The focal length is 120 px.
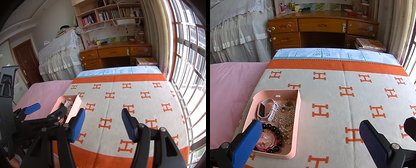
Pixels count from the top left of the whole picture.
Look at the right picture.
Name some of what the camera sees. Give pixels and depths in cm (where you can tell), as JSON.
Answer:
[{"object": "wooden desk", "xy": [323, 24], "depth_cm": 104.8}, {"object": "pink tray", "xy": [298, 111]}, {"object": "dark bead bracelet", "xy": [274, 129]}, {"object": "cloth-covered piano", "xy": [235, 22], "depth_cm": 103.1}, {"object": "white smart band", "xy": [265, 111]}]

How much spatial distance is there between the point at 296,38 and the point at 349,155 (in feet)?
3.965

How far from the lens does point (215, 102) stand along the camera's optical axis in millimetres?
499

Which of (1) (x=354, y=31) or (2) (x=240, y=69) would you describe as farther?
(1) (x=354, y=31)

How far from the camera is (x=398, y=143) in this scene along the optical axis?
217mm

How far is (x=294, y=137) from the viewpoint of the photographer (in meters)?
0.233

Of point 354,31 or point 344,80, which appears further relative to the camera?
point 354,31

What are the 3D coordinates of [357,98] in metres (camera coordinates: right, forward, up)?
(0.140, 0.341, -0.044)

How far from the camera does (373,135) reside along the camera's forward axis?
7.9 cm

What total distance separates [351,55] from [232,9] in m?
1.538

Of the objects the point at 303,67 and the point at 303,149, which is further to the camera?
the point at 303,67

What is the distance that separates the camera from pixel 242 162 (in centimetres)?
5.9

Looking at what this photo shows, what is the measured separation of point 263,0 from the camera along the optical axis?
3.240 feet

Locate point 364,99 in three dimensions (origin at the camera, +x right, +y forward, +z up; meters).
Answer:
(0.161, 0.336, -0.047)

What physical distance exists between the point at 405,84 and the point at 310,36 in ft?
4.076

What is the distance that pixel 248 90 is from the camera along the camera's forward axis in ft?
1.834

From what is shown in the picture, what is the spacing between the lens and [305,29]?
1.111 metres

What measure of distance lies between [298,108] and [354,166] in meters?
0.203
